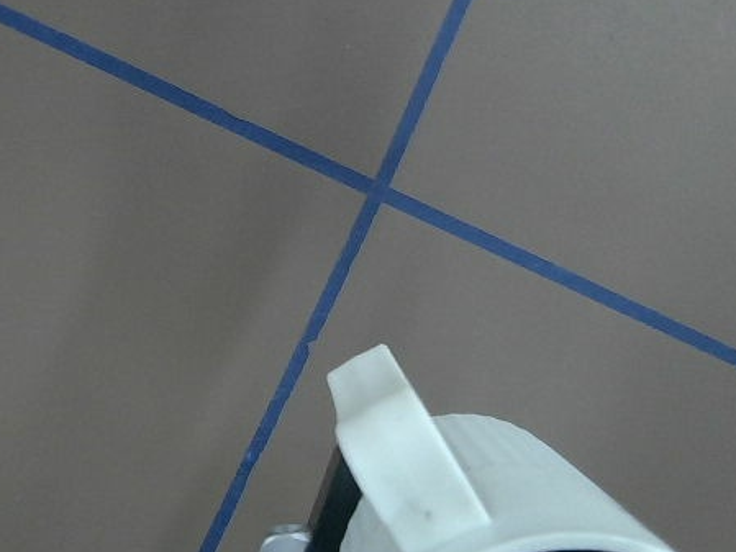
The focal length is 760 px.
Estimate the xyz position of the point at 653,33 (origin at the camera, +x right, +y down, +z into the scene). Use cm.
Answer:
(16.7, -14.2, 47.1)

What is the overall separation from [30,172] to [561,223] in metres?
0.321

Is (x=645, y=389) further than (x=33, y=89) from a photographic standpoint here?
Yes

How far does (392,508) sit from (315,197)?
0.314 metres

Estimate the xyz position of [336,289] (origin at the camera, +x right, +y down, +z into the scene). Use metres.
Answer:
(-0.019, 0.008, 0.470)

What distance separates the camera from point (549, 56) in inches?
18.38

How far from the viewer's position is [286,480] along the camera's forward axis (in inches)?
18.86

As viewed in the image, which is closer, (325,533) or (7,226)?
(325,533)

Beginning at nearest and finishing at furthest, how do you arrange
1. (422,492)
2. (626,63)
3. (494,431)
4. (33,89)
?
(422,492)
(494,431)
(33,89)
(626,63)

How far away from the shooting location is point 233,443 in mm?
473

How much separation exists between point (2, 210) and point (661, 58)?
1.319ft

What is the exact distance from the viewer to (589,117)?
0.473 m

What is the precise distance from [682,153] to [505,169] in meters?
0.108

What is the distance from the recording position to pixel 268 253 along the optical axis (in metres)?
0.463

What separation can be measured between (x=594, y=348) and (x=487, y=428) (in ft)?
1.004

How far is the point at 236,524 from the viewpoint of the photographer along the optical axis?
1.572ft

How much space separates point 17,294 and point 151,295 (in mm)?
81

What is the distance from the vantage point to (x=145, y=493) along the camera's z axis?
1.547 ft

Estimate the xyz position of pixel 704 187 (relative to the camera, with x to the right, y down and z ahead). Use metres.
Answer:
(0.204, -0.053, 0.484)

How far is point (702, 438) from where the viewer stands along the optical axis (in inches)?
19.73

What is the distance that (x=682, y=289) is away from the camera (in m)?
0.489

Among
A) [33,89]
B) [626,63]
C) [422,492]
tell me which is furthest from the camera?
[626,63]

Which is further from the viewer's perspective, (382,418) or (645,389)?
(645,389)
